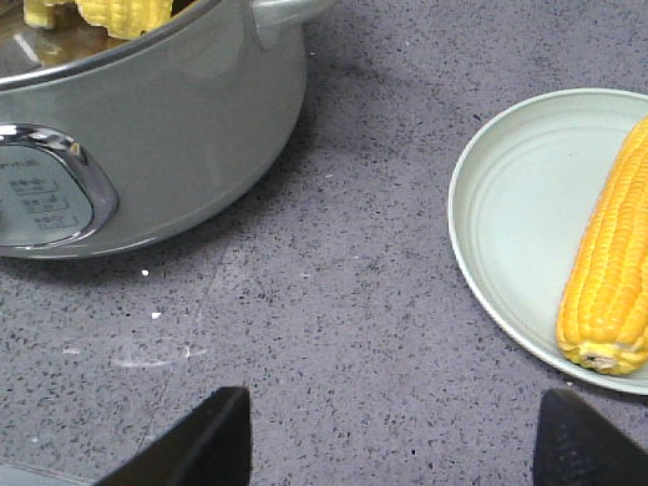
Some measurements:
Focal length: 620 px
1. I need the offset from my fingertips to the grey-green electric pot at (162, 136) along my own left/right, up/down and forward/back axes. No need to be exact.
Left by 10 centimetres, up by 3 centimetres and forward by 17 centimetres.
